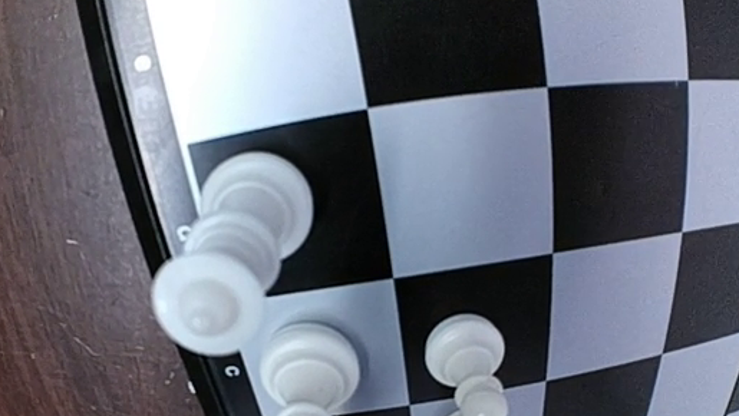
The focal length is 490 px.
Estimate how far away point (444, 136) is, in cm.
7.8
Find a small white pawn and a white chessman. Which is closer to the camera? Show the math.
Small white pawn: at (310, 366), depth ≈ 8.8 cm
White chessman: at (253, 224), depth ≈ 6.0 cm
Compare the depths: 6.0 < 8.8
Answer: white chessman
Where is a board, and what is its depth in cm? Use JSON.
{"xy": [530, 119], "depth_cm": 7.6}
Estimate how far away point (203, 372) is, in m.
0.10
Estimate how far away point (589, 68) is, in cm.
7.2
